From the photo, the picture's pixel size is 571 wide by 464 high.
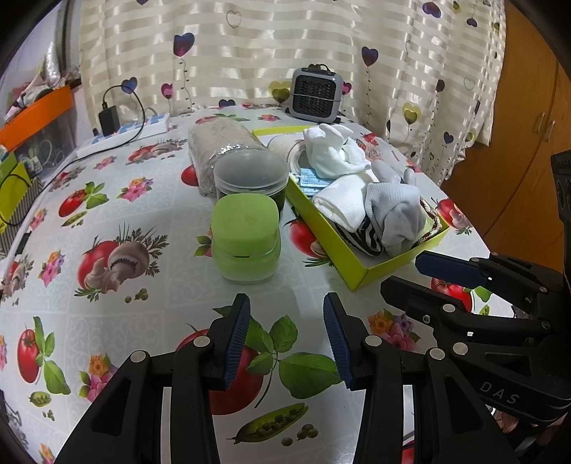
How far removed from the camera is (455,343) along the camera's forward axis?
0.062 m

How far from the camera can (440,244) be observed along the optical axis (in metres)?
0.238

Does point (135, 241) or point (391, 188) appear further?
point (135, 241)

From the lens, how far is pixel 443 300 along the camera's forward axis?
8.9 cm

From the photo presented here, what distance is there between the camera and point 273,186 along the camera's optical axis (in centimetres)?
17.8

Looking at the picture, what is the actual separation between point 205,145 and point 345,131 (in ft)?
0.509

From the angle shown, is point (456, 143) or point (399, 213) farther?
point (456, 143)

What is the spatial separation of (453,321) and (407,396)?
10.4 cm

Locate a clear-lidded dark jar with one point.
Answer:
[250, 175]

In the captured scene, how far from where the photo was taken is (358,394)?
12.7cm

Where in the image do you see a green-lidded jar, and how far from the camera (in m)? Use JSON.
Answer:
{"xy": [244, 239], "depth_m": 0.138}

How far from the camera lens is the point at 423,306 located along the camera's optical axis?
94mm

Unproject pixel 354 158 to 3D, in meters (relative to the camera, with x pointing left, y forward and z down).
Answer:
(-0.073, 0.212, -0.088)

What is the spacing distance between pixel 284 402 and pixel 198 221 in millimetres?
191

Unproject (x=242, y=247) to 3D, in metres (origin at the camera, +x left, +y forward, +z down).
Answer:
(0.028, 0.142, 0.003)

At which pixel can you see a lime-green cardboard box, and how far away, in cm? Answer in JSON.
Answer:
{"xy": [360, 275], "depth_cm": 16.6}

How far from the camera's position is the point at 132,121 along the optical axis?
0.439 m

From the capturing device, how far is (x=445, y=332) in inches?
2.84

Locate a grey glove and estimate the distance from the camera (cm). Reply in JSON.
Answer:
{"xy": [396, 211], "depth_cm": 17.3}

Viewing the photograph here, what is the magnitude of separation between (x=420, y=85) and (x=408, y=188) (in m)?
0.639

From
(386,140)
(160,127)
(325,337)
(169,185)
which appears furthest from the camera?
(386,140)
